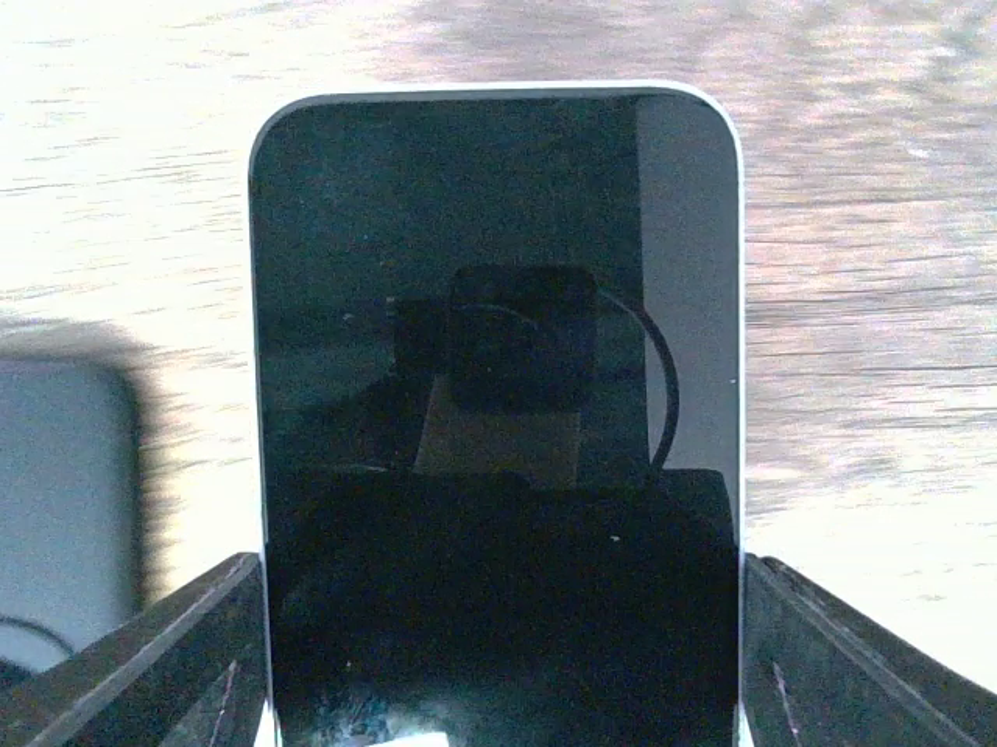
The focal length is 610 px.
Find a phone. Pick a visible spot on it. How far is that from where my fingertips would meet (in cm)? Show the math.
Where the fingertips would meet: at (505, 592), depth ≈ 9.5 cm
Phone: at (493, 571), depth ≈ 8.8 cm
Ahead = object depth − fingertip depth = 8.8 − 9.5 = -0.7 cm
Right of the fingertips ≈ -0.2 cm
Down from the fingertips ≈ -0.6 cm
Total distance = √(ahead² + right² + down²) = √((-0.7)² + (-0.2)² + (-0.6)²) = 0.9 cm
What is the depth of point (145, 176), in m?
0.16
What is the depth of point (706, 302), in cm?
8.6
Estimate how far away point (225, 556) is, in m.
0.16
